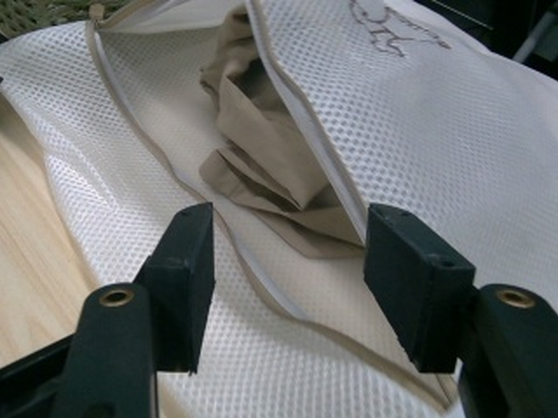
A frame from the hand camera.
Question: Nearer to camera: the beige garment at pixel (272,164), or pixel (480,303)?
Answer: Pixel (480,303)

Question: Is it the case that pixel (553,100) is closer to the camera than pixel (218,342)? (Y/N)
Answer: N

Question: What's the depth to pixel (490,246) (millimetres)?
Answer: 207 mm

